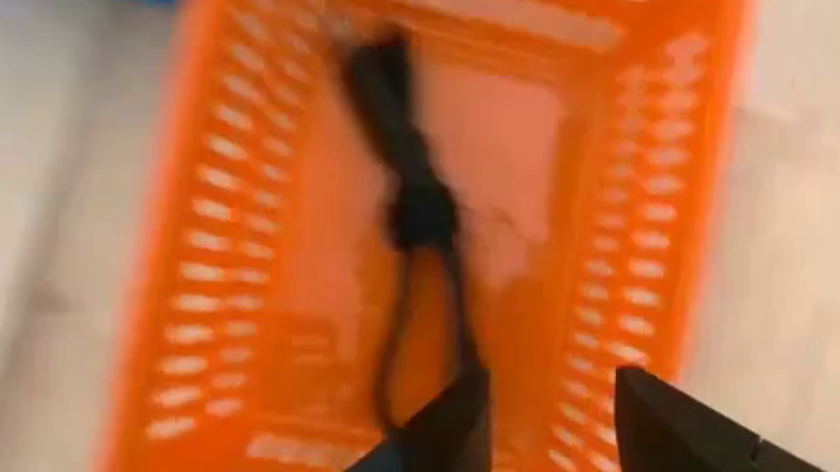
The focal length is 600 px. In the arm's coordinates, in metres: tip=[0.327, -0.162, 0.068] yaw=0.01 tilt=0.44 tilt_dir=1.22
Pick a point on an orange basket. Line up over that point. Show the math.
Orange basket: pixel (574, 48)
Where the gripper would land: (496, 371)
Error right in the image ≈ 0.023 m
Error up in the image ≈ 0.100 m
Image right, in the arm's axes = (cos(yaw), sin(yaw)) = (cos(0.01), sin(0.01)) = (1.000, 0.010)
Image up, in the arm's axes = (-sin(yaw), cos(yaw)) = (-0.010, 1.000)
Move = error right × image right + error up × image up = 0.023 × (1.000, 0.010) + 0.100 × (-0.010, 1.000) = (0.022, 0.100) m
New position = tip + move = (0.327, -0.162) + (0.022, 0.100) = (0.349, -0.062) m
Distance to move = √(0.022² + 0.100²) = 0.102 m
Lined up already (within 0.02 m)? 0.102 ≥ 0.02, so no
